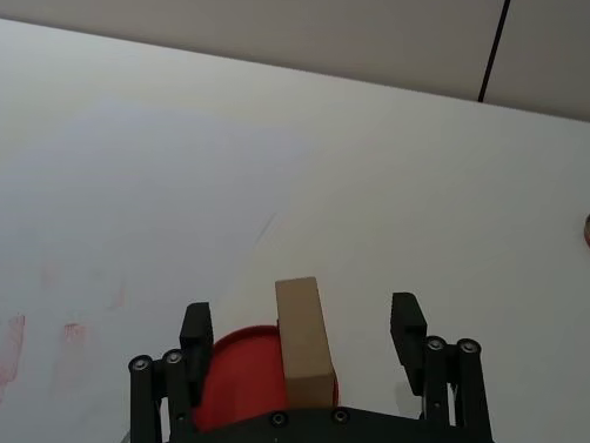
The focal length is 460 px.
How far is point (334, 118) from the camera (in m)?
0.400
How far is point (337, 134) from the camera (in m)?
0.380
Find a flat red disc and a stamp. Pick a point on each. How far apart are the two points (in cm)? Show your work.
Flat red disc: at (237, 363), depth ≈ 20.7 cm
Stamp: at (304, 341), depth ≈ 16.5 cm
Difference in the image plane ≈ 3.7 cm
Depth difference = 20.7 - 16.5 = 4.2 cm
Total distance = sqrt(difference in the image plane^2 + depth difference^2) = sqrt(3.7^2 + 4.2^2) = 5.6 cm
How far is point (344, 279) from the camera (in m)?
0.266
